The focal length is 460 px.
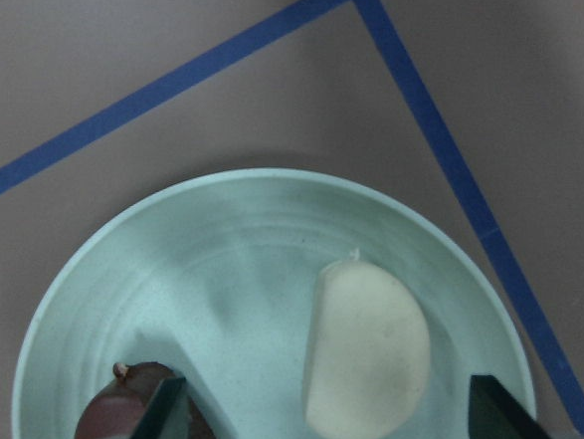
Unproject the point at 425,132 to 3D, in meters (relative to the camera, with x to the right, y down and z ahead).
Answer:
(0.056, -0.036, 0.192)

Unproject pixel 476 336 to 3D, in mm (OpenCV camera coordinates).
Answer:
(73, 47, 182)

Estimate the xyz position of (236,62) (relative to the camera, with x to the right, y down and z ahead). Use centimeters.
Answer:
(-2.3, -6.6, 19.3)

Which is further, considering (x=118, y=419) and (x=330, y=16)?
(x=330, y=16)

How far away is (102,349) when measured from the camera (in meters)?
0.195

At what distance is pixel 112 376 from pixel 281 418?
7.4 centimetres

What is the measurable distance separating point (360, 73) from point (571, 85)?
3.42 inches

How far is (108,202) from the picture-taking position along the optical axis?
0.198 m

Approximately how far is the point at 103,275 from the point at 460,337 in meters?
0.145

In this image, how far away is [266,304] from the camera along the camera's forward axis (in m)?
0.195

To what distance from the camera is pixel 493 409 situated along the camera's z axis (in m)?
0.126

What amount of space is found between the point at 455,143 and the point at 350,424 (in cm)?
11.8

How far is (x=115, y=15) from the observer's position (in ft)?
0.636

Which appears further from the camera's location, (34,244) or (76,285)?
(34,244)

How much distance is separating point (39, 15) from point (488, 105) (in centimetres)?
19.3

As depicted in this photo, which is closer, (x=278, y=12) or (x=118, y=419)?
(x=118, y=419)

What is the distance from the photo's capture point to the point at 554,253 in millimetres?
193

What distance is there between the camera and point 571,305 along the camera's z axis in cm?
19.4

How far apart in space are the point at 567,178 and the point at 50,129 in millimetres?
220

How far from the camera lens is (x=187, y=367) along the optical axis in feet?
0.647

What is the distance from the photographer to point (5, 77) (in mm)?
197
